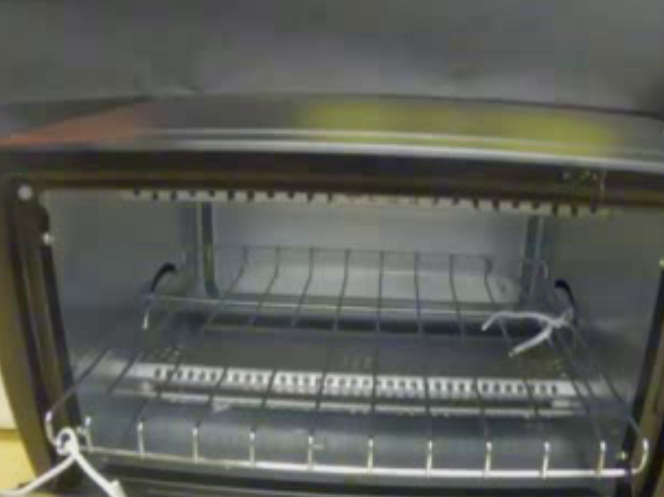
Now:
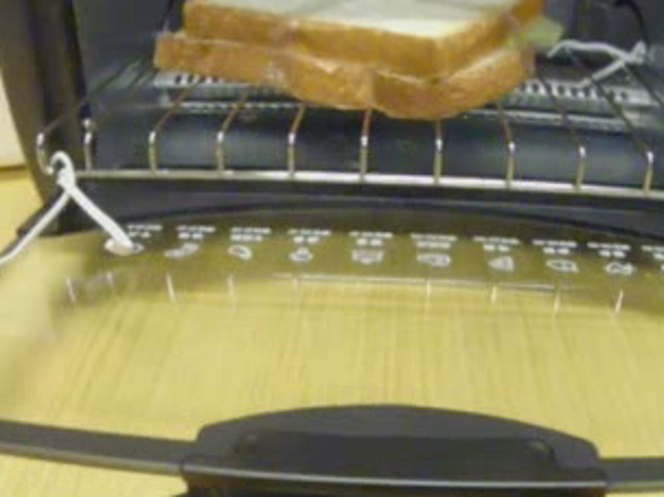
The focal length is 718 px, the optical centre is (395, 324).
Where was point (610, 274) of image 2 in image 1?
out of view
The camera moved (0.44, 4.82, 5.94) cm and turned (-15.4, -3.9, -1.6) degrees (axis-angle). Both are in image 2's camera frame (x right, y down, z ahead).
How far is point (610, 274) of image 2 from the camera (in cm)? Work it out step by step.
In image 1: out of view, so can't triangulate
Depth ≈ 24.7 cm
